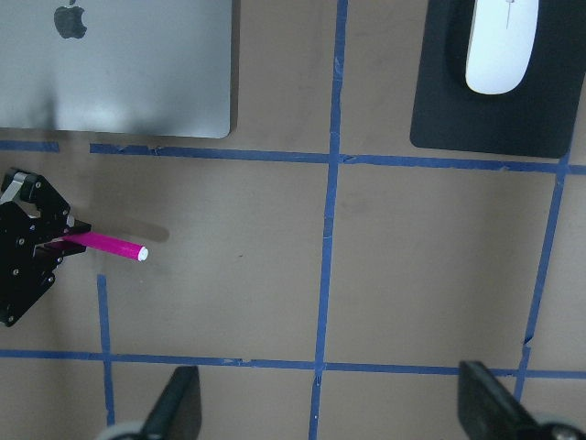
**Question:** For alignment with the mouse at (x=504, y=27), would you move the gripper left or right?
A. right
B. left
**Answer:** A.

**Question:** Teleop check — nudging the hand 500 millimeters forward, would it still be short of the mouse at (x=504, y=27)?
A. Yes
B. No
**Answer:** B.

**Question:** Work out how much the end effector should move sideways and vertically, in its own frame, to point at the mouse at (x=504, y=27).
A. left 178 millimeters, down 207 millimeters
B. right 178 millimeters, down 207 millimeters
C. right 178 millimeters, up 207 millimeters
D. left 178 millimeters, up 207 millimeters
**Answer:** C.

